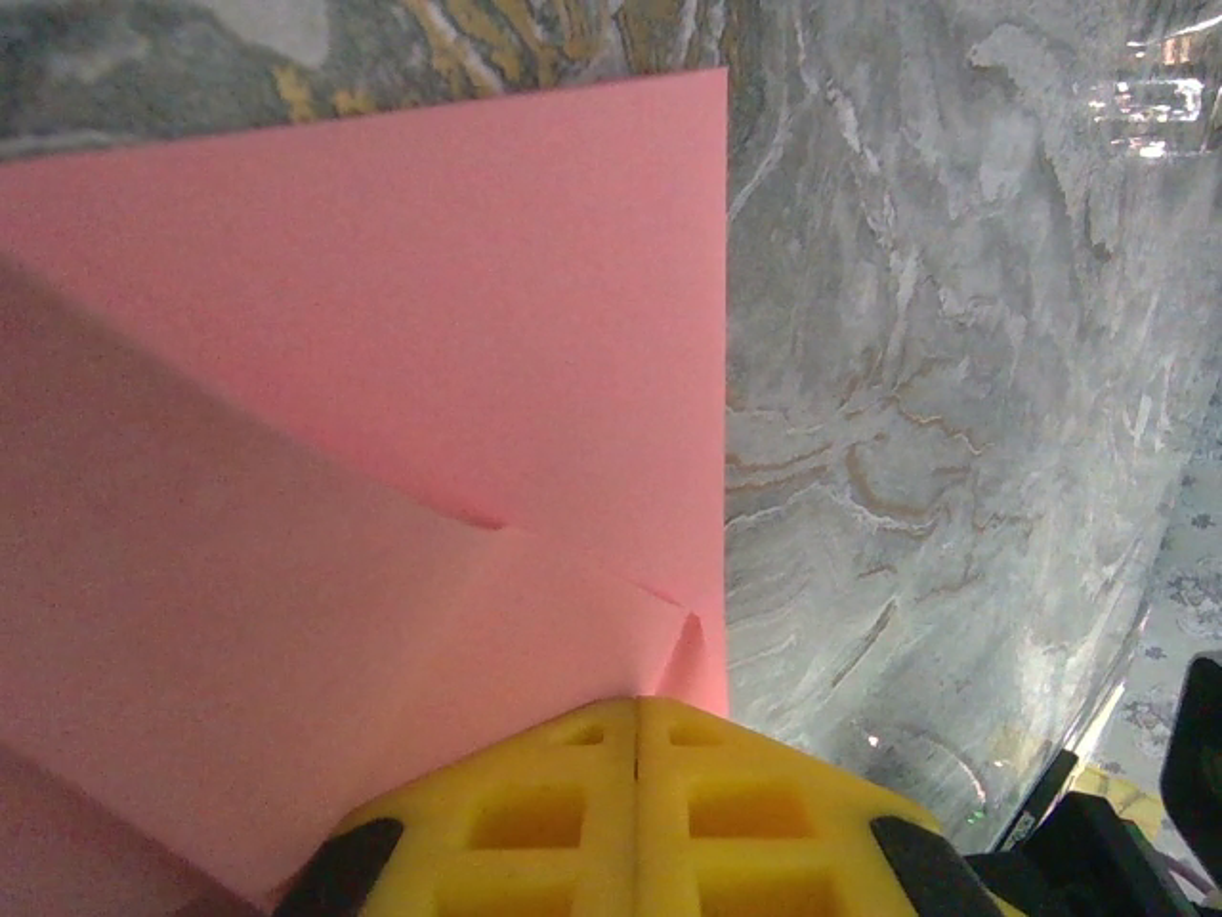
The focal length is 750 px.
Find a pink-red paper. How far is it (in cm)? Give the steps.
Position in the image: (430, 533)
Edge pixels: (362, 119), (362, 797)
Span in pixels = 797 - 119 = 678 px
Physical span ≈ 5.4 cm
Distance = focal length × physical span / span in pixels = 750 × 5.4 / 678 = 6.0 cm
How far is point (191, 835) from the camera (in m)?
0.055
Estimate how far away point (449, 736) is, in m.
0.070
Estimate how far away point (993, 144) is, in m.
0.124
